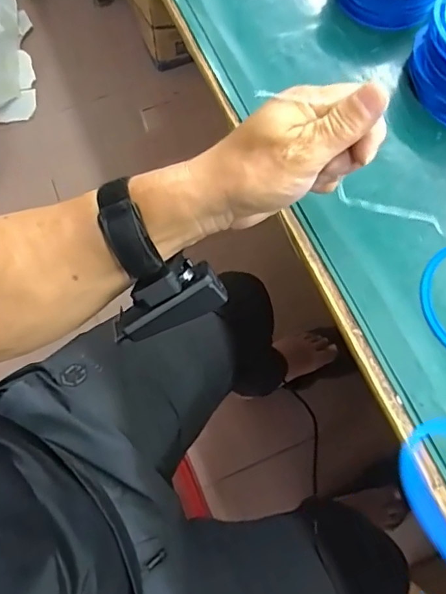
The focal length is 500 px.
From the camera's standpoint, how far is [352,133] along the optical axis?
10.99 inches

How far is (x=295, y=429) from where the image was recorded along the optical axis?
1.070 metres

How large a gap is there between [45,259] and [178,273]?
84 mm

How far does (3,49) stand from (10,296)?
1226 millimetres

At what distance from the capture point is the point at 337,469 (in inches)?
41.35

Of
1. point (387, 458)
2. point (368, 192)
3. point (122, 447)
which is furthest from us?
point (387, 458)

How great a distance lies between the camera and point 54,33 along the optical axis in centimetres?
140.8

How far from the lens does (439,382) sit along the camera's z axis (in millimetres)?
345

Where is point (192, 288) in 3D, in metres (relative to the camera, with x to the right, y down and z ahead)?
(-0.020, -0.006, 0.332)

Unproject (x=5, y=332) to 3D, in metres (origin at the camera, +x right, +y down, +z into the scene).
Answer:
(-0.141, 0.022, 0.333)

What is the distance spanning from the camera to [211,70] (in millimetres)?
428

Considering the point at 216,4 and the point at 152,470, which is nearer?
the point at 216,4

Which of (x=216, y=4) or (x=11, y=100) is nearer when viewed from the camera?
(x=216, y=4)

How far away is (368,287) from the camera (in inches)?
14.57

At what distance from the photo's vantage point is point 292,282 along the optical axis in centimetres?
99.9

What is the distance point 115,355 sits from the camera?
550 millimetres

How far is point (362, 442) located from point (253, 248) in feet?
1.488

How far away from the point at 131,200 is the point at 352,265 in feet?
0.562

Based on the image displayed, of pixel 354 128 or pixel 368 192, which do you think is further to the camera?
pixel 368 192

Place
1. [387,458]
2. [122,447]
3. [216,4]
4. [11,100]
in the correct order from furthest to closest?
[11,100], [387,458], [122,447], [216,4]

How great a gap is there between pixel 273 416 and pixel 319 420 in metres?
0.095

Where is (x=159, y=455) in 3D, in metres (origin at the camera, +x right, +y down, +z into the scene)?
(-0.065, 0.161, 0.539)

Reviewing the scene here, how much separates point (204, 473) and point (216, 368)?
55.9cm
